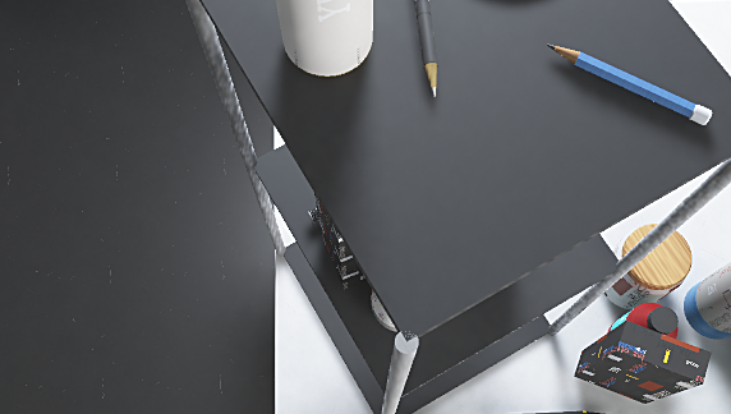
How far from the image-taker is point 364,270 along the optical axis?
428 millimetres

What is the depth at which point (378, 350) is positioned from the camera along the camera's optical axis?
69.2 centimetres

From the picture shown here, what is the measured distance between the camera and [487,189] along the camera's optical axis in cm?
44.5

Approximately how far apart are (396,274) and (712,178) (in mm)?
238

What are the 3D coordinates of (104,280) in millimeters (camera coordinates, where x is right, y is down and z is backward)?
(-554, 156, -1669)

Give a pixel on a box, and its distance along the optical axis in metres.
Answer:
(642,363), 0.810 metres

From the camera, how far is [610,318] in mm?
995

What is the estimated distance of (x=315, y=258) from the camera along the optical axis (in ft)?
2.368

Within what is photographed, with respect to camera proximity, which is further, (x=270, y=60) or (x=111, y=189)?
(x=111, y=189)

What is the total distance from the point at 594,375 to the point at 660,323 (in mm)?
104

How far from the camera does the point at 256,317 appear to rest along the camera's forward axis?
1.641m

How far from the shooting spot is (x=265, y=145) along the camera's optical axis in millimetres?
1779

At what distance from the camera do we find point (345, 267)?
64.9cm

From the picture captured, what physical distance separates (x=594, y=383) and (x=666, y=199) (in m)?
0.269

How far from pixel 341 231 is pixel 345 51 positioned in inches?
3.95

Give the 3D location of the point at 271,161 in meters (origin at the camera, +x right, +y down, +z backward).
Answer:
(-0.089, -0.043, -0.756)

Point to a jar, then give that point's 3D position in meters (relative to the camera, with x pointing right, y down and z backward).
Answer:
(652,270), at (0.328, 0.073, -0.909)
